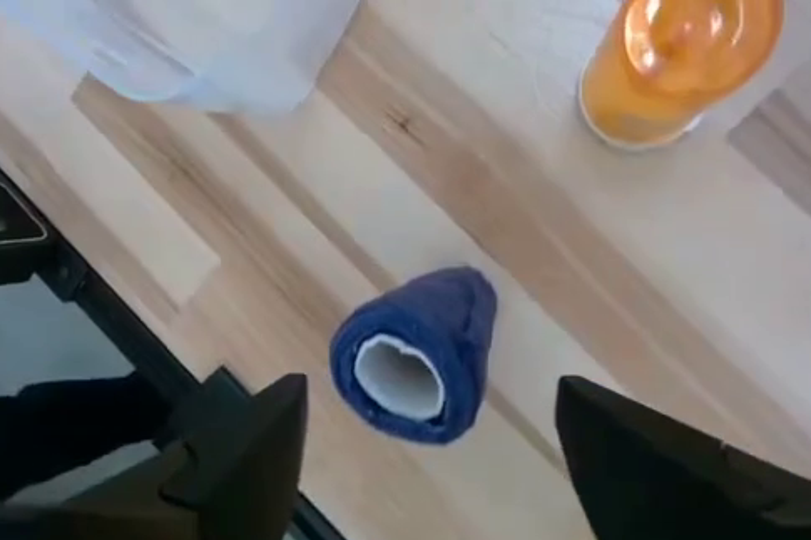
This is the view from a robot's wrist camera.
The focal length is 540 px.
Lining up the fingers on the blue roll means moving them 0.5 cm left and 0.2 cm up.
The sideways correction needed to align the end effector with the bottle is 6.4 cm right.
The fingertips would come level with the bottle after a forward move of 5.2 cm.
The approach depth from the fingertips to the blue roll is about 1.8 cm.
